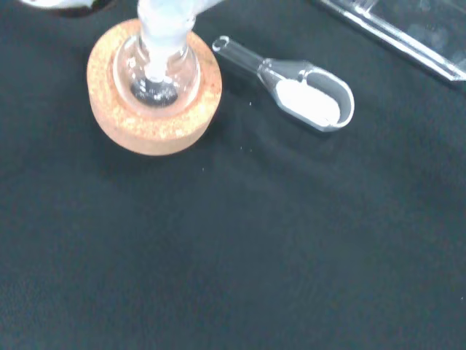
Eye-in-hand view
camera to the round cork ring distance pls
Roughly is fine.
About 10 inches.

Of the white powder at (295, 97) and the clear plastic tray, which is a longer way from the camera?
The clear plastic tray.

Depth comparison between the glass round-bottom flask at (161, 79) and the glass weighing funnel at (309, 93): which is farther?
The glass weighing funnel.

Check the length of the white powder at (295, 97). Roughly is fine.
About 2 inches.

